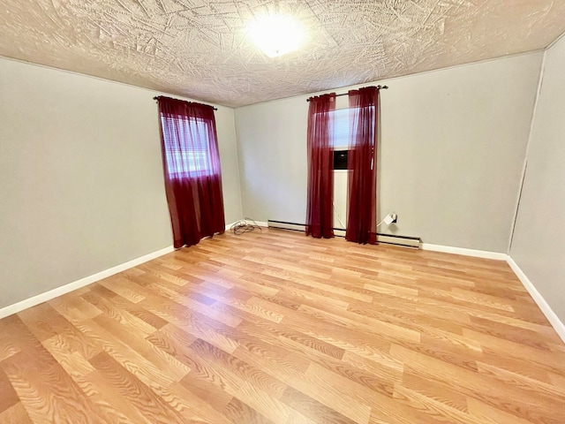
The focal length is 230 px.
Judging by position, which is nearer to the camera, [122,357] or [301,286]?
[122,357]

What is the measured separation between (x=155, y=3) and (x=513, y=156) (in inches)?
138

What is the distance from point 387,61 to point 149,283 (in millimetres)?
3478

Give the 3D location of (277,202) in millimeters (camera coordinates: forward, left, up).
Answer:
(4180, 89, 171)

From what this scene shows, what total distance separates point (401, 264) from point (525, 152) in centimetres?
174

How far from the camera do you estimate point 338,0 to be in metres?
1.44

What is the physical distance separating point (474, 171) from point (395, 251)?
50.8 inches

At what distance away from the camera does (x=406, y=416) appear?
44.3 inches

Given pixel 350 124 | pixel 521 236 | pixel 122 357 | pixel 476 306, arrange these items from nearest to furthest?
pixel 122 357 < pixel 476 306 < pixel 521 236 < pixel 350 124

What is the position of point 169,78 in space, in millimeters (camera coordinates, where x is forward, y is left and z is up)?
(2598, 1288, 1531)

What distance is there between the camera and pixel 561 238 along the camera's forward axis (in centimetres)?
167

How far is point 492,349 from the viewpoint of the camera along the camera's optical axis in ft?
4.91

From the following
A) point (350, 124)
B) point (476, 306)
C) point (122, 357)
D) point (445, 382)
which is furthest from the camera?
point (350, 124)

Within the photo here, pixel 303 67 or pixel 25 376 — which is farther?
pixel 303 67

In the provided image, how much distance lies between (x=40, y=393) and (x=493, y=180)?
4.25 m

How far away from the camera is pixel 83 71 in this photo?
2.31 meters

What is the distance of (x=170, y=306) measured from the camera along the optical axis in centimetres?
208

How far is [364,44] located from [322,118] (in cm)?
136

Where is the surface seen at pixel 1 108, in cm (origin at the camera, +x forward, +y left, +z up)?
(193, 240, 88)

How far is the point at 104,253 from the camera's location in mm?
2666

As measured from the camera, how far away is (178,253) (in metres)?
3.28

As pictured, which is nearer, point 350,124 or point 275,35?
point 275,35

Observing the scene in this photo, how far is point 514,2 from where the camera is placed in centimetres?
146
